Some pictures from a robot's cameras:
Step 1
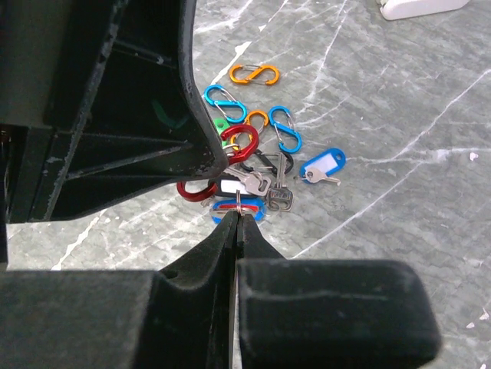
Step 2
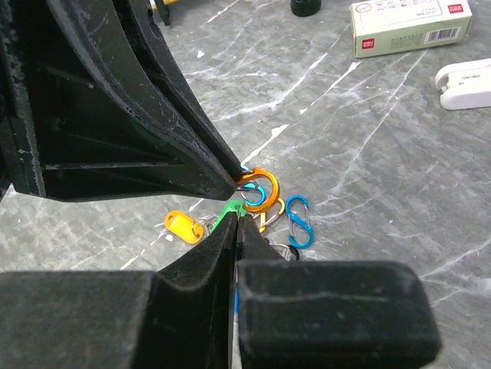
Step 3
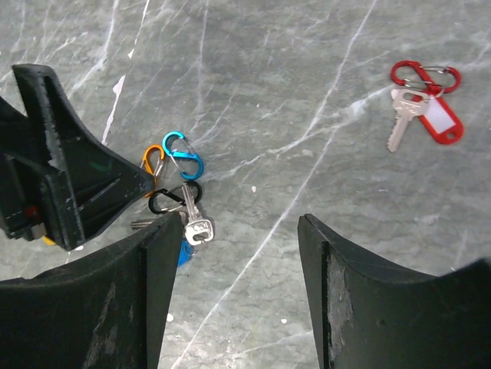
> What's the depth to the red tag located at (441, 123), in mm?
234 mm
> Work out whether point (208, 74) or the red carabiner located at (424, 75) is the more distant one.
Point (208, 74)
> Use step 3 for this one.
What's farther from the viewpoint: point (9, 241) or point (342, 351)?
Point (9, 241)
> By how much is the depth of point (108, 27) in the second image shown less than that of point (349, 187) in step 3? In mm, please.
164 mm
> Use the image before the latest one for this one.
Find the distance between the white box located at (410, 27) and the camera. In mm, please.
314 mm
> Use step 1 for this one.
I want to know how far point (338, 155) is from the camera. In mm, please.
293 mm
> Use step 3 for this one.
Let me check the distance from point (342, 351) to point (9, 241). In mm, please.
352 mm
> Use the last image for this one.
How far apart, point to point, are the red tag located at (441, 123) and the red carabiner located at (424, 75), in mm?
42 mm
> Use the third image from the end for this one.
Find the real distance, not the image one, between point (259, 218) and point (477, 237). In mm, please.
201 mm
